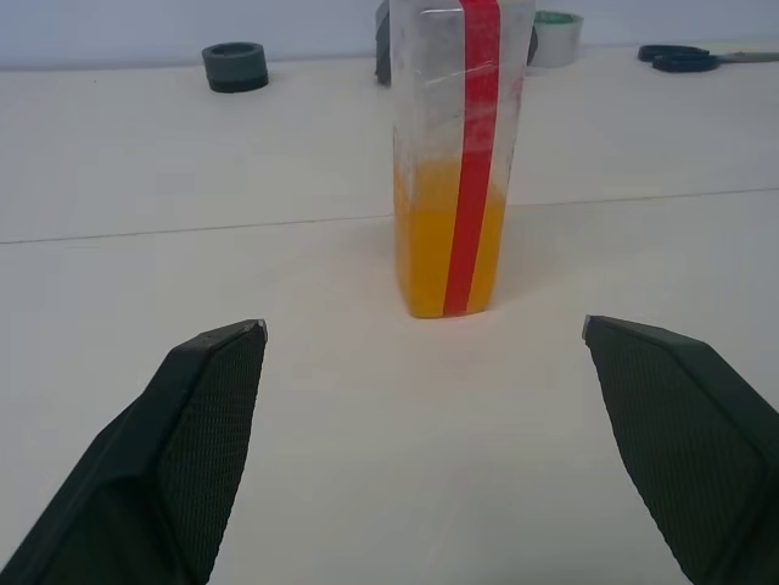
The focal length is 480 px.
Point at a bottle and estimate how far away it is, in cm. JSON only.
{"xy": [458, 49], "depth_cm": 15.2}
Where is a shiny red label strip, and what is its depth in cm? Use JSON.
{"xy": [482, 102], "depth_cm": 16.3}
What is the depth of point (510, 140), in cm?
17.5
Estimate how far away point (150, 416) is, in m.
0.063
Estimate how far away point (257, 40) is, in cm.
55.2
